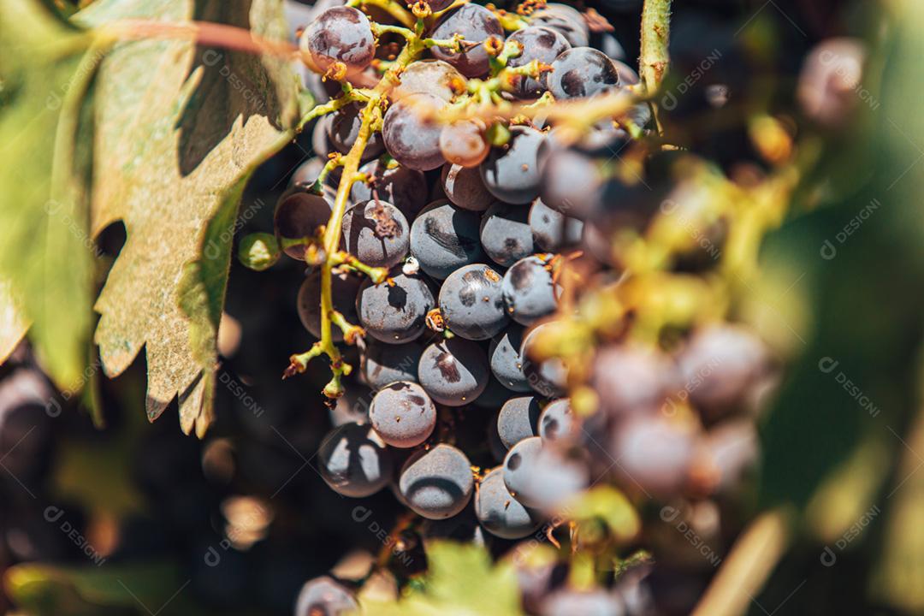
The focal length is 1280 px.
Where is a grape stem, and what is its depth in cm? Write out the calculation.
Pixel: (339, 212)
Edge pixels: (325, 393), (378, 4)
Size in the image = sqrt((378 - 325)^2 + (393 - 4)^2) = 393 px
Actual size ≈ 7.3 cm
Distance = focal length * actual size / size in the image = 1280 * 7.3 / 393 = 23.8 cm
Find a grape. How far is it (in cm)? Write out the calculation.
Pixel: (722, 368)
Edge pixels: (694, 405), (749, 329)
Size in the image = sqrt((749 - 694)^2 + (405 - 329)^2) = 94 px
Actual size ≈ 1.3 cm
Distance = focal length * actual size / size in the image = 1280 * 1.3 / 94 = 17.7 cm
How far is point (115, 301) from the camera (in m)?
0.266
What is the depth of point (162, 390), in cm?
25.5
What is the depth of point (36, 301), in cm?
25.8
